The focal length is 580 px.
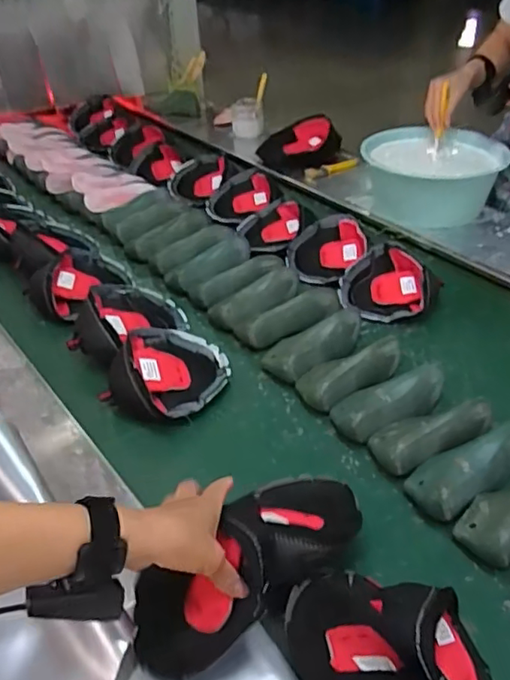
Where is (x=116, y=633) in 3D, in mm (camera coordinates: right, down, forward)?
(-123, 261, 496)

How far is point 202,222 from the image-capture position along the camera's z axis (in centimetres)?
127.2

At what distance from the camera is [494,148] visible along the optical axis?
4.553ft

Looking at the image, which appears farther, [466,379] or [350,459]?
[466,379]

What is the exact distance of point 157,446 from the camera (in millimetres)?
783

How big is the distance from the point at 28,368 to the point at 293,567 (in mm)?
546

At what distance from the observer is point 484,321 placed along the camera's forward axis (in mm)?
1024

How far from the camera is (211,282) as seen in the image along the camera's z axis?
41.90 inches

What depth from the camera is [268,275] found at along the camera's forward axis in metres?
1.045

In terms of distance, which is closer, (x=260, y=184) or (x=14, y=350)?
(x=14, y=350)

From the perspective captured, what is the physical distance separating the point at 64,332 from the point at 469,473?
0.689 m

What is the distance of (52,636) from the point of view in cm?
51.5

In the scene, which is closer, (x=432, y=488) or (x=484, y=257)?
(x=432, y=488)

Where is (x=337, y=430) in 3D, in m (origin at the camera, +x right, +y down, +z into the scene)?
(0.116, 0.127, 0.792)

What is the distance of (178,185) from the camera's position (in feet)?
5.040

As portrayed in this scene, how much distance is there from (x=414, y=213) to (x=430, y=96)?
24.7cm

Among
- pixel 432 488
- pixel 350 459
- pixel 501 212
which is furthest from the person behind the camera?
pixel 501 212

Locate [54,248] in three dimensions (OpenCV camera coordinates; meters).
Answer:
(-0.383, -0.171, 1.178)

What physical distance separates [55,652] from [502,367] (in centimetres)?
74.7

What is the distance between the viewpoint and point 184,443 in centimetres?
78.8

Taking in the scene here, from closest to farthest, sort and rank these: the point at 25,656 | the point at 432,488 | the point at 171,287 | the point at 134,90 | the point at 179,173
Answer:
the point at 25,656
the point at 432,488
the point at 171,287
the point at 179,173
the point at 134,90

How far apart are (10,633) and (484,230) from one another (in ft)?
3.852

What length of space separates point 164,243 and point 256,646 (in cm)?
86.6
